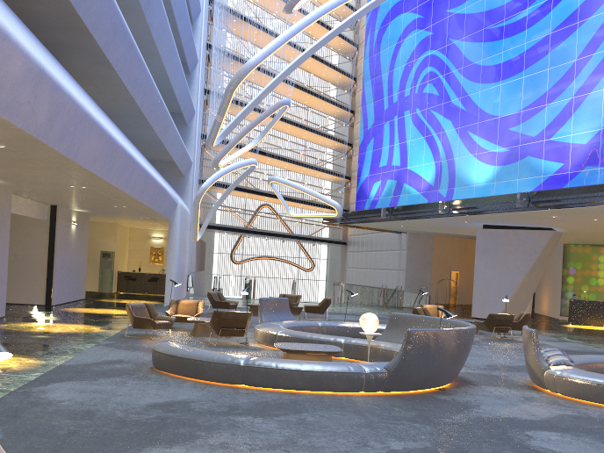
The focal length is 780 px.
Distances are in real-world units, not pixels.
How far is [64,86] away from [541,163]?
810 inches

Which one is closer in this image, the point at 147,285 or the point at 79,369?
the point at 79,369

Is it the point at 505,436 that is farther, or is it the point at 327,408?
the point at 327,408

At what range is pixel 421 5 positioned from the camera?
37252 mm

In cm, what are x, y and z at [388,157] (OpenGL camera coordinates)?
(431, 342, -3921)

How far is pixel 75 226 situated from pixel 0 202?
30.3 feet

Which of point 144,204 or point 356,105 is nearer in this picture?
point 144,204

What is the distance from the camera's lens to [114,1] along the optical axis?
15.3 metres

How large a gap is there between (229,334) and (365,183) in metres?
25.5

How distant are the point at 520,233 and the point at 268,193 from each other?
823 inches

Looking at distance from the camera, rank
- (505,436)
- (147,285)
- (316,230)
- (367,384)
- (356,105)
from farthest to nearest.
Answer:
(356,105) → (316,230) → (147,285) → (367,384) → (505,436)

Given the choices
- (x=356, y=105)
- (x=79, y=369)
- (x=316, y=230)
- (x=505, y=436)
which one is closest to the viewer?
(x=505, y=436)

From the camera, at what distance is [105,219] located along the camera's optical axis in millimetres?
35321

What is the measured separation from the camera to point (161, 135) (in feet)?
89.0

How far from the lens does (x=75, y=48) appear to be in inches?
741

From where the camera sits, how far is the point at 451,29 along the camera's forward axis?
34.6 m

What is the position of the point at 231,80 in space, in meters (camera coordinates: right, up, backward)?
(-2.18, 4.50, -24.21)

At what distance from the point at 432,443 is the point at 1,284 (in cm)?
1537

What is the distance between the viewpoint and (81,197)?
22.3 metres

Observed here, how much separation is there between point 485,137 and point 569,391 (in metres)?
20.8

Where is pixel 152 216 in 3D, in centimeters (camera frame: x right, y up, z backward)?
(-585, 39, -3030)

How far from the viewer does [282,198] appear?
134 feet

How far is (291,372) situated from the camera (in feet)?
35.9
